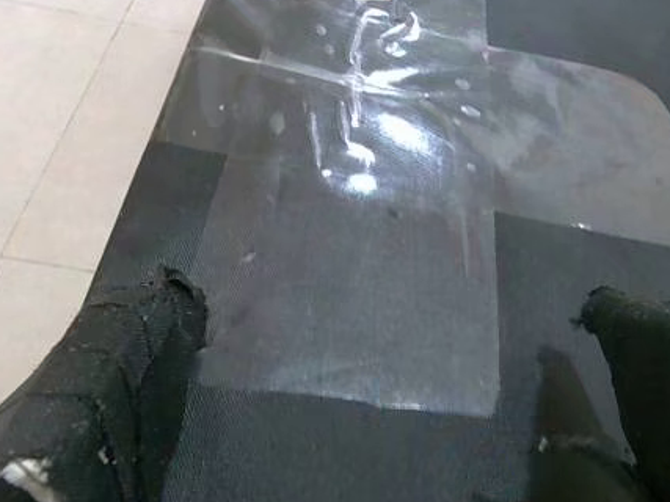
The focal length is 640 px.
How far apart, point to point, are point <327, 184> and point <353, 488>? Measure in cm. I'd say 6.3 cm.
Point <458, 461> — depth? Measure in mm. Around 109 mm.
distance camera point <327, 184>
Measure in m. I'd estimate 0.139 m.
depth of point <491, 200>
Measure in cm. Around 14.3 cm.
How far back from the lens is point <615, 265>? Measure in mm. I'd say 138 mm.
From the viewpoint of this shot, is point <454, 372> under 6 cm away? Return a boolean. False
